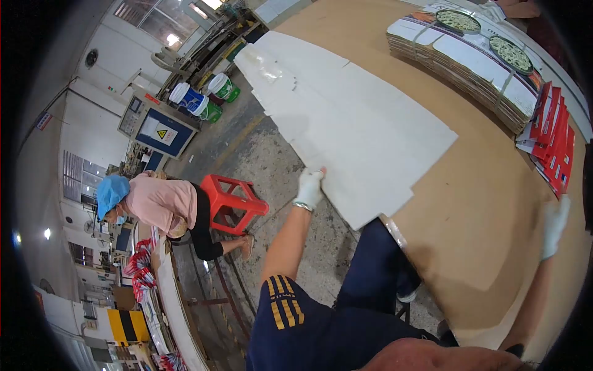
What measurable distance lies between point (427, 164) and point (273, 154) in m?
1.471

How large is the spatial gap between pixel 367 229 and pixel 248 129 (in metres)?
1.894

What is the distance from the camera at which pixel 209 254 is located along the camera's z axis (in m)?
1.241

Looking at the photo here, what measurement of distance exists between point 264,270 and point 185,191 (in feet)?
3.179

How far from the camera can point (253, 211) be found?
1487 mm

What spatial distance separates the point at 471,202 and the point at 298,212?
0.436 m

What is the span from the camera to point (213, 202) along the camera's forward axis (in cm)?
119.9

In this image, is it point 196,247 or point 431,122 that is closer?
point 431,122

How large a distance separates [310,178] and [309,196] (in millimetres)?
47

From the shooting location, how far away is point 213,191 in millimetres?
1230

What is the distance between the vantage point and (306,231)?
1.476 ft

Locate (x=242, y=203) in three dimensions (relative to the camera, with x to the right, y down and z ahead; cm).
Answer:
(-49.6, 12.8, 138.4)

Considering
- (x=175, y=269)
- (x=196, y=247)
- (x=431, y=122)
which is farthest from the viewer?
(x=196, y=247)

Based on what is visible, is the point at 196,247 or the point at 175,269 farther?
the point at 196,247

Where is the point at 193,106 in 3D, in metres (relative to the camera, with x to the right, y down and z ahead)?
(-1.687, -1.181, 2.259)

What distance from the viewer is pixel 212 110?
2.431 m

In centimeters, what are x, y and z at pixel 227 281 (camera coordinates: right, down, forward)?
(-77.0, 91.2, 155.6)

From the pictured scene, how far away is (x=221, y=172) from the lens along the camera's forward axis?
204.9 centimetres

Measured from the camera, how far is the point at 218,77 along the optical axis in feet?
7.433

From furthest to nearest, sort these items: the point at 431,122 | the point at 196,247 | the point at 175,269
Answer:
1. the point at 196,247
2. the point at 175,269
3. the point at 431,122

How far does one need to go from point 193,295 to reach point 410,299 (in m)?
2.428

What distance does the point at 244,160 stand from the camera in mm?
1908
